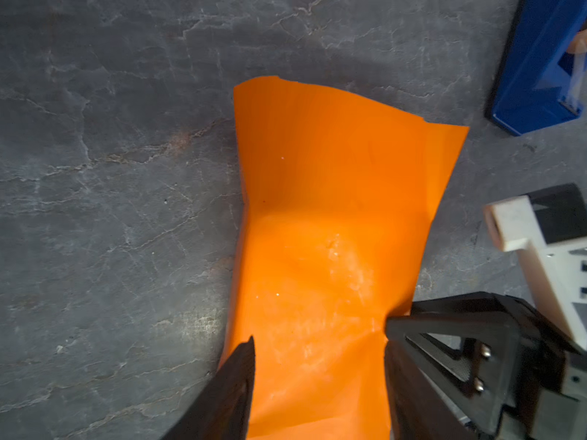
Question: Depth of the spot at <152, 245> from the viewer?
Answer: about 8.3 inches

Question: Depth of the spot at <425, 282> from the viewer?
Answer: about 11.3 inches

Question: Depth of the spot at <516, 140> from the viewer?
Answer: about 11.6 inches

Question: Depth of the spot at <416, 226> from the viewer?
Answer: about 7.0 inches

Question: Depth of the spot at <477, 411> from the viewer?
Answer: about 5.8 inches

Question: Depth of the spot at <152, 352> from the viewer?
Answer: about 8.8 inches

